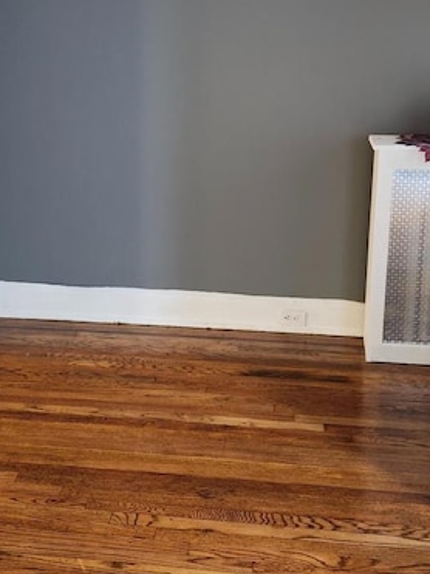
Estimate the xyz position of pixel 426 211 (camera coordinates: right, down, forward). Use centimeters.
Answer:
(78, -29, 347)

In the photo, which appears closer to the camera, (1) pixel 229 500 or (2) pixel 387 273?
(1) pixel 229 500

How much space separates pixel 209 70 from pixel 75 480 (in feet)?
5.58

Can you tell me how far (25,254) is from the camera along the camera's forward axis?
397cm

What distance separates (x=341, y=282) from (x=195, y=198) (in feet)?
2.29

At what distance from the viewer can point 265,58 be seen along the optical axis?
3601mm

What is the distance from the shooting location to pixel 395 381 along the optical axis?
140 inches

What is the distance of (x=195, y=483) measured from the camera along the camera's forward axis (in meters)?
2.87

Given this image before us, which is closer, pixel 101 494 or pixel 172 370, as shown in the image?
pixel 101 494

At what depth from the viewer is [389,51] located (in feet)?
11.7

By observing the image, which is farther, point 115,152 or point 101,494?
point 115,152

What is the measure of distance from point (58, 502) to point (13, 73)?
72.1 inches

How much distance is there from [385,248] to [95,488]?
144 centimetres

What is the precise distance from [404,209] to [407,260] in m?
0.20

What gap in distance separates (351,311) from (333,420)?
0.75 metres

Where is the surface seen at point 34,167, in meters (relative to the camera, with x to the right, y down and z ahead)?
(-0.77, -0.51, 3.84)

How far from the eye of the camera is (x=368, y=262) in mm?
3635

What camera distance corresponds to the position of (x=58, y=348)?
3768mm

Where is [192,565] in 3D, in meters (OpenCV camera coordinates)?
(-0.06, 0.72, 2.50)

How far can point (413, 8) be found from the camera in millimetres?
3500

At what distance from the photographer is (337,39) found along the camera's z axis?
11.7 feet
